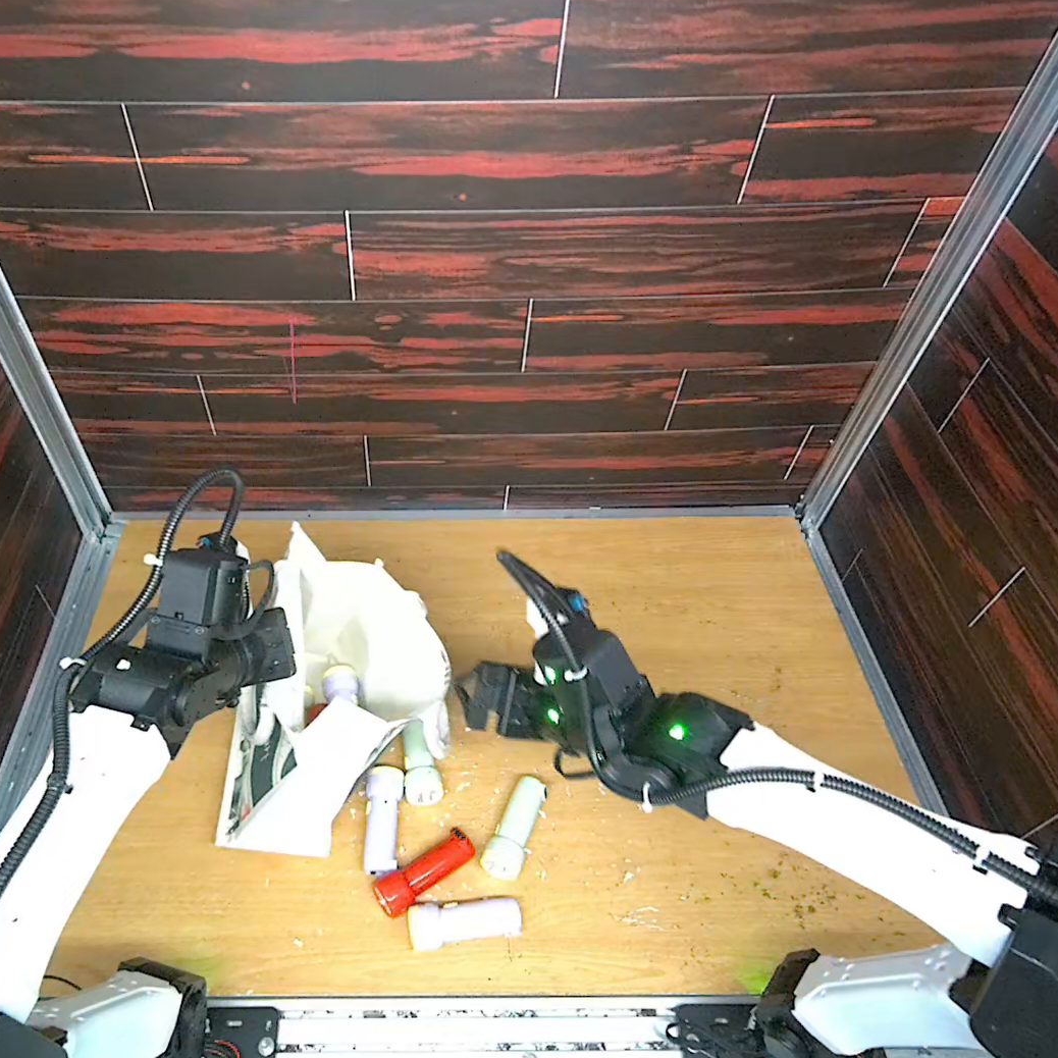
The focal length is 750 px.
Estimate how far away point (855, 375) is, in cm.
105.3
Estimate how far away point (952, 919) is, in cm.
44.1
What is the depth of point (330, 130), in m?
0.79
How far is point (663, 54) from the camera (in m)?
0.74
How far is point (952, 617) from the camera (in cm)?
92.9
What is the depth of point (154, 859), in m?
0.87
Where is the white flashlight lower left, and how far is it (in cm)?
(382, 818), 86.9 cm
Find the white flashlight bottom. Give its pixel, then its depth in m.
(432, 924), 0.805 m
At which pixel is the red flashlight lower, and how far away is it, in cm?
(395, 890), 81.4 cm
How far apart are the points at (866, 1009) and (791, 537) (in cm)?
78.7
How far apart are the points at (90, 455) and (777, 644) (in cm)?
106.5
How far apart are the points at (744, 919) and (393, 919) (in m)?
0.39
